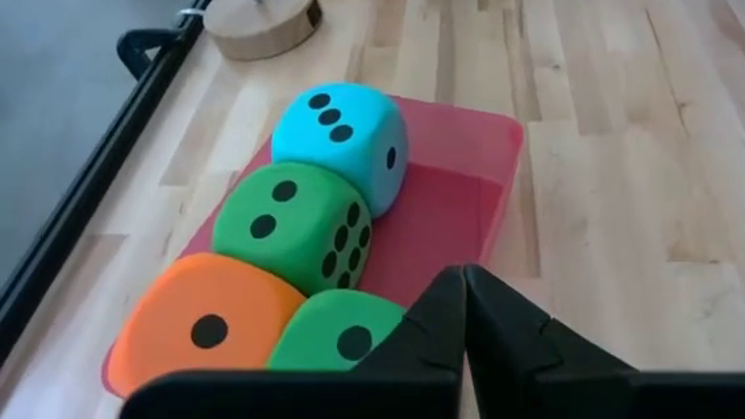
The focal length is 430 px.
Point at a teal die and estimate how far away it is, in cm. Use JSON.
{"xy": [340, 131], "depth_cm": 29.8}
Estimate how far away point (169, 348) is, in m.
0.210
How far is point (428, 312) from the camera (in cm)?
7.7
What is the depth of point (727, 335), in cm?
26.7
